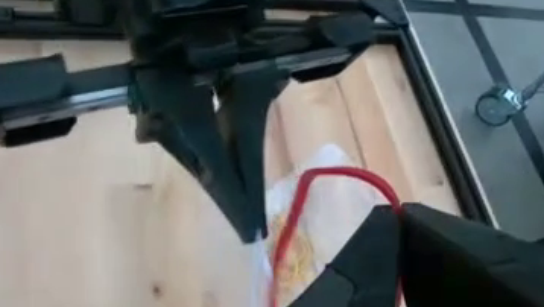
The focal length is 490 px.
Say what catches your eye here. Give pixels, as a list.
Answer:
- red band (370, 199)

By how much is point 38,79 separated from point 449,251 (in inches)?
7.27

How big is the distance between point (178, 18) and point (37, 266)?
0.29 m

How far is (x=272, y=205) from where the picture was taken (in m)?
0.48

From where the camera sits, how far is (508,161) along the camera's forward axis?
1514 millimetres

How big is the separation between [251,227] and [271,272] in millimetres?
229

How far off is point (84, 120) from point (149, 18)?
296mm

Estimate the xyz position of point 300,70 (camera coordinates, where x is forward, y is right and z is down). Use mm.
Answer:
(280, 17, -47)

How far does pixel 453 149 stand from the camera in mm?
550

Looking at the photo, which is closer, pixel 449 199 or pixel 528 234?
pixel 449 199

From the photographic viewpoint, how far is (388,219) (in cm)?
9.4

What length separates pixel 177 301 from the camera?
1.394 ft

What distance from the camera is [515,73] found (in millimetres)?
1742

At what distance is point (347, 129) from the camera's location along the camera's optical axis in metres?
0.55

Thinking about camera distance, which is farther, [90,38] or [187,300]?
[90,38]

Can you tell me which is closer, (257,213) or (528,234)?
(257,213)

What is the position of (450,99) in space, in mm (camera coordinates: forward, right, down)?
(1592, 604, -182)

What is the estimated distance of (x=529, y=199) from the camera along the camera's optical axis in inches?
57.24
